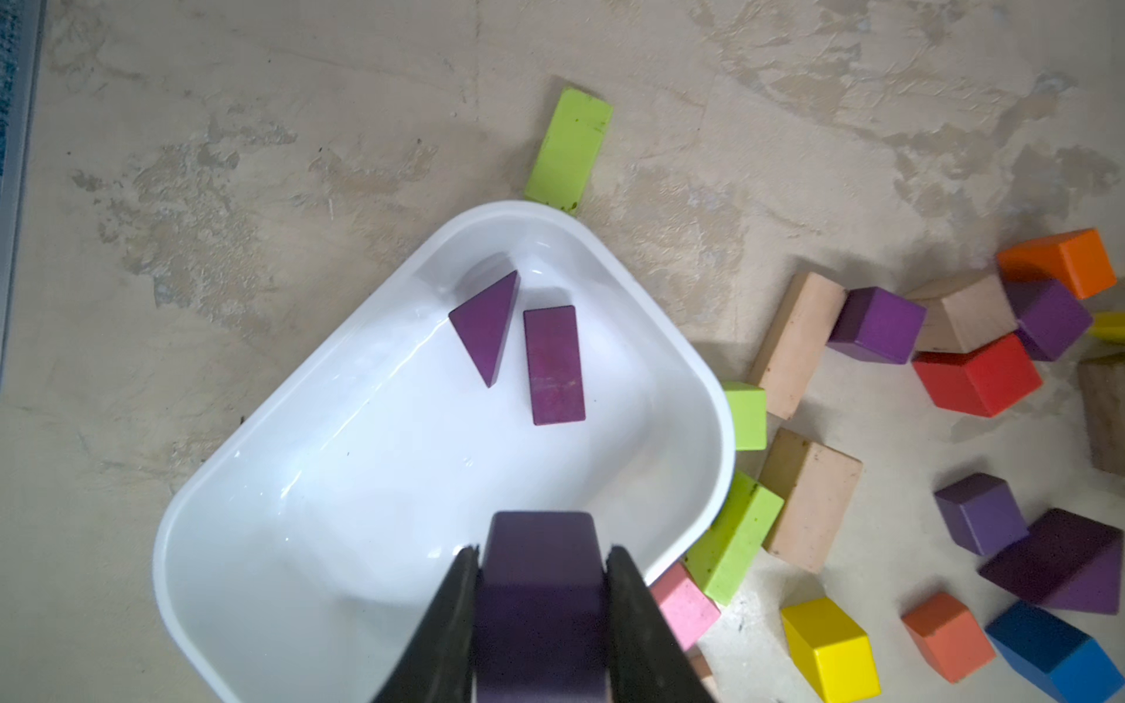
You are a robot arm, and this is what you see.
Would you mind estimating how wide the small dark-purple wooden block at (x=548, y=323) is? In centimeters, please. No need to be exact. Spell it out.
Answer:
three centimetres
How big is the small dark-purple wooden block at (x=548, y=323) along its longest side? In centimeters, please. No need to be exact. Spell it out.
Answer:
six centimetres
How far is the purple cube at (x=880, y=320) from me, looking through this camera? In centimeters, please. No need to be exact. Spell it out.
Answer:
twenty centimetres
